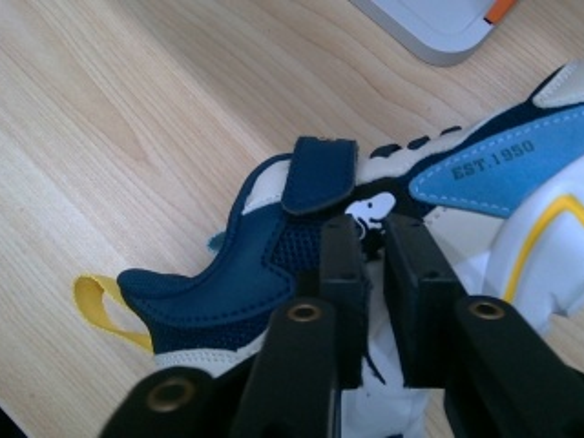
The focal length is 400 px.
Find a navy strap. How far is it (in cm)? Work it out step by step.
Position in the image: (322, 166)
Edges: (289, 174), (354, 179)
Size in the image = √((354 − 289)² + (179 − 174)²) = 65 px
Real size ≈ 1.8 cm
Depth = focal length × real size ÷ size in the image = 400 × 1.8 ÷ 65 = 11.1 cm
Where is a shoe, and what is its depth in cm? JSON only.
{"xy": [531, 188], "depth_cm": 11.0}
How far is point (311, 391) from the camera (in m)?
0.05
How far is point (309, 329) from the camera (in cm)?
6.5
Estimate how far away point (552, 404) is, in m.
0.05
